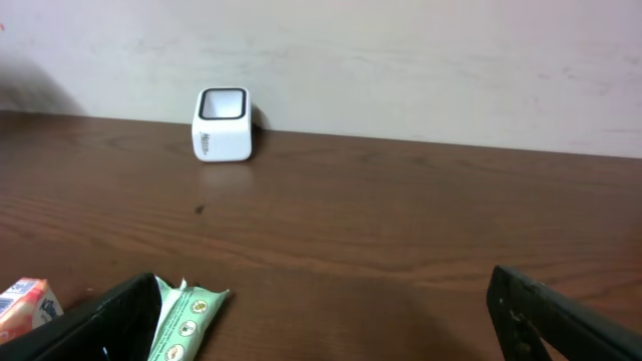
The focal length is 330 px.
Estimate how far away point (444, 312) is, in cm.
28.1
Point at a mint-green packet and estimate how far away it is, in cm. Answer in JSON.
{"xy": [186, 320], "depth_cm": 24.0}
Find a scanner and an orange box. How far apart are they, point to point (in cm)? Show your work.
Scanner: pixel (222, 123), depth ≈ 48.1 cm
Orange box: pixel (19, 301), depth ≈ 22.2 cm
Gap in the image plane ≈ 17.8 cm
Depth gap = 48.1 − 22.2 = 25.9 cm
Distance = √(gap in the image plane² + depth gap²) = √(17.8² + 25.9²) = 31.4 cm
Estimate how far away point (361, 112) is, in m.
0.582
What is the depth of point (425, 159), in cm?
52.9
